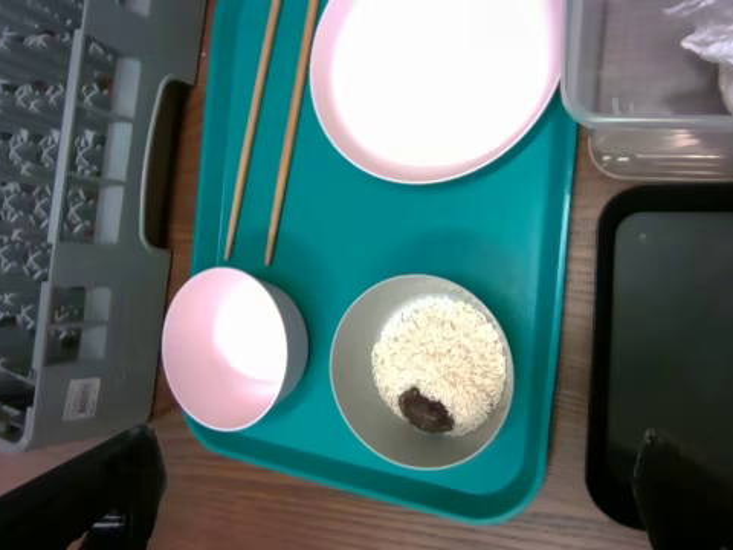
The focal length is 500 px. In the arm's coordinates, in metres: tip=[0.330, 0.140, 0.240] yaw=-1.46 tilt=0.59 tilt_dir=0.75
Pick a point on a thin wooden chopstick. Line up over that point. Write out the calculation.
Thin wooden chopstick: pixel (268, 51)
Spot straight below the gripper: (536, 340)
Offset right in the picture ≈ -0.216 m
Offset up in the picture ≈ 0.229 m
Picture right, in the arm's axes = (cos(yaw), sin(yaw)) = (cos(-1.46), sin(-1.46)) = (0.111, -0.994)
Picture up, in the arm's axes = (-sin(yaw), cos(yaw)) = (0.994, 0.111)
Move = offset right * picture right + offset up * picture up = -0.216 * (0.111, -0.994) + 0.229 * (0.994, 0.111) = (0.204, 0.240) m
Target = tip + move = (0.330, 0.140) + (0.204, 0.240) = (0.534, 0.380) m
Length of the move = sqrt(0.204^2 + 0.240^2) = 0.315 m
Lined up before moving (within 0.02 m)? 0.315 >= 0.02, so no
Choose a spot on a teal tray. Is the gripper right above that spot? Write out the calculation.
Teal tray: pixel (474, 229)
Spot straight below the gripper: (536, 340)
Offset right in the picture ≈ -0.042 m
Offset up in the picture ≈ 0.073 m
Picture right, in the arm's axes = (cos(yaw), sin(yaw)) = (cos(-1.46), sin(-1.46)) = (0.111, -0.994)
Picture up, in the arm's axes = (-sin(yaw), cos(yaw)) = (0.994, 0.111)
Move = offset right * picture right + offset up * picture up = -0.042 * (0.111, -0.994) + 0.073 * (0.994, 0.111) = (0.068, 0.050) m
Target = tip + move = (0.330, 0.140) + (0.068, 0.050) = (0.398, 0.190) m
Length of the move = sqrt(0.068^2 + 0.050^2) = 0.084 m
Lined up (within 0.02 m)? 0.084 >= 0.02, so no
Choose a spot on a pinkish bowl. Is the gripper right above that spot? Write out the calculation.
Pinkish bowl: pixel (234, 342)
Spot straight below the gripper: (536, 340)
Offset right in the picture ≈ -0.240 m
Offset up in the picture ≈ -0.013 m
Picture right, in the arm's axes = (cos(yaw), sin(yaw)) = (cos(-1.46), sin(-1.46)) = (0.111, -0.994)
Picture up, in the arm's axes = (-sin(yaw), cos(yaw)) = (0.994, 0.111)
Move = offset right * picture right + offset up * picture up = -0.240 * (0.111, -0.994) + (-0.013) * (0.994, 0.111) = (-0.040, 0.237) m
Target = tip + move = (0.330, 0.140) + (-0.040, 0.237) = (0.290, 0.377) m
Length of the move = sqrt((-0.040)^2 + 0.237^2) = 0.240 m
Lined up (within 0.02 m)? 0.240 >= 0.02, so no
